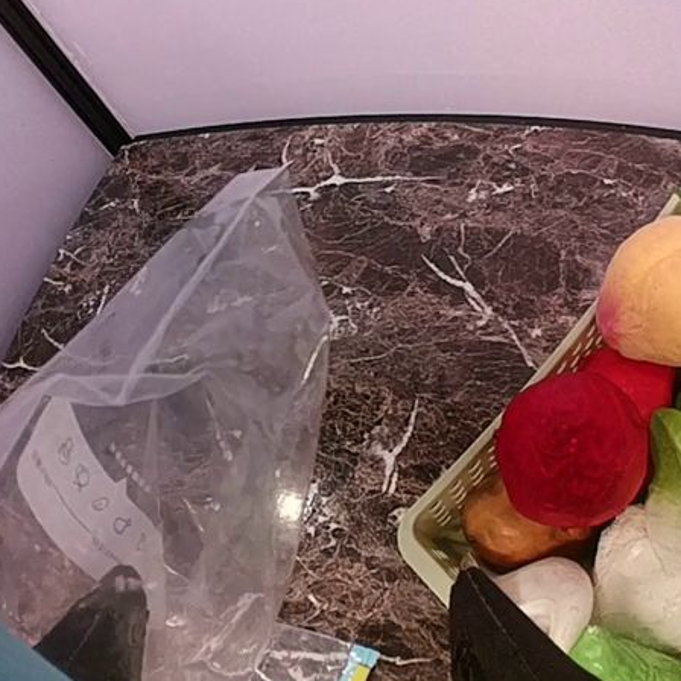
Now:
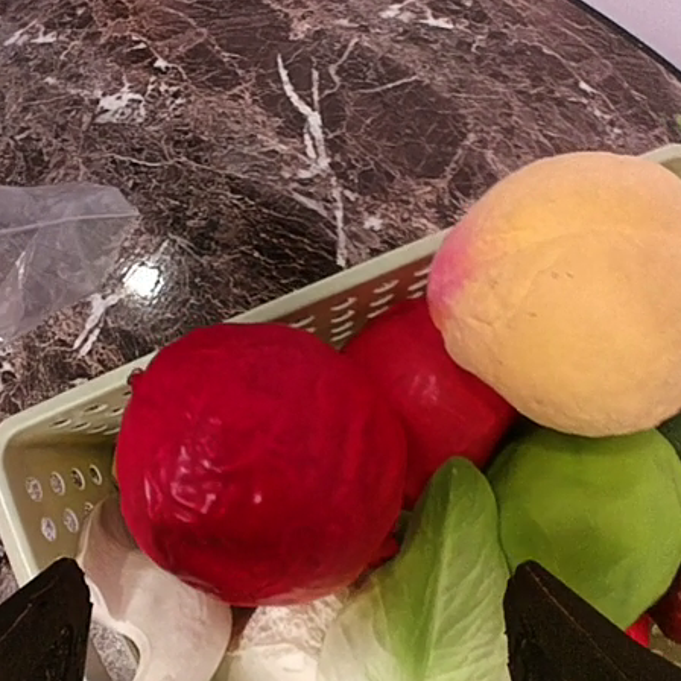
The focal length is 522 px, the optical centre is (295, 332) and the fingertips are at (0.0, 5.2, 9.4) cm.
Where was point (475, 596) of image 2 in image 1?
out of view
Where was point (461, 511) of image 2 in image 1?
[674, 427]
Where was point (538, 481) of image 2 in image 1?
out of view
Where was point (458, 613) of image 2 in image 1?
out of view
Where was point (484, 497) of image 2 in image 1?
[680, 417]
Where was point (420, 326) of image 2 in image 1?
[602, 361]
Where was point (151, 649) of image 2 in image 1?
[553, 602]
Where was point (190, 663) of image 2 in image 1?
[579, 593]
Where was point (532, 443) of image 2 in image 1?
out of view
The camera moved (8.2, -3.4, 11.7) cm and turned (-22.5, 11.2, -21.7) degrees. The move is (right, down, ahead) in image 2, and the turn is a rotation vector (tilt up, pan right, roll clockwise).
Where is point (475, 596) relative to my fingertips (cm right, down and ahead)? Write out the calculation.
Same point in image 1: out of view, so can't triangulate
Depth ≈ 11.9 cm
Right of the camera ≈ 4.7 cm
Down from the camera ≈ 6.9 cm
From the fingertips = (right, down, depth) - fingertips = (4.7, 6.9, 11.9) - (0.0, 5.2, 9.4) = (4.7, 1.7, 2.5) cm
Between the fingers? no
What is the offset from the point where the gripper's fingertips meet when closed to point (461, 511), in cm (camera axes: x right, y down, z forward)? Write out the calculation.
Same point in image 1: (674, 427)
Lens distortion: too large to triangulate
Depth ≈ 13.2 cm
Right of the camera ≈ 4.5 cm
Down from the camera ≈ 4.9 cm
From the fingertips = (right, down, depth) - fingertips = (4.5, 4.9, 13.2) - (0.0, 5.2, 9.4) = (4.5, -0.3, 3.8) cm
Between the fingers? no
